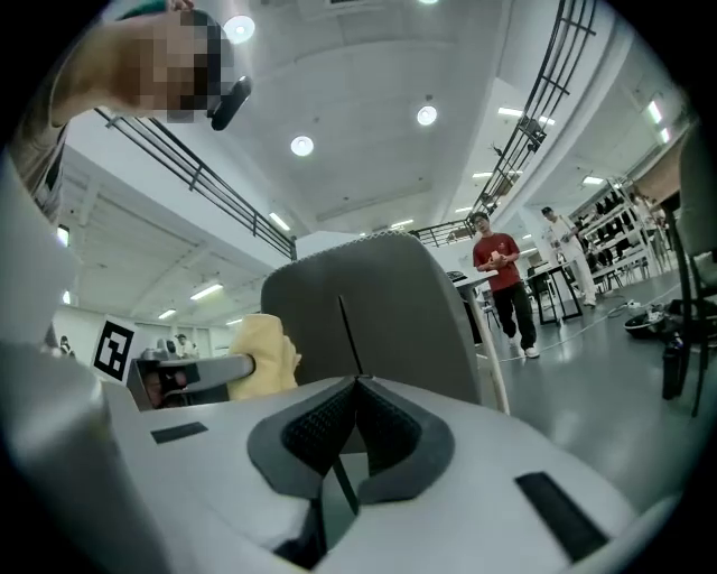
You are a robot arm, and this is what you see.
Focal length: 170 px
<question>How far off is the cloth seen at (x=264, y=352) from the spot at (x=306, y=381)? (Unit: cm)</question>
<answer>Approximately 11.3 centimeters.</answer>
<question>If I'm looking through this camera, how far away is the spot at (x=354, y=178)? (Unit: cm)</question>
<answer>About 567.9 centimeters from the camera.</answer>
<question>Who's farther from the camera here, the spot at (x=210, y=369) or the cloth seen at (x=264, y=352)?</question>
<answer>The cloth seen at (x=264, y=352) is deeper.</answer>
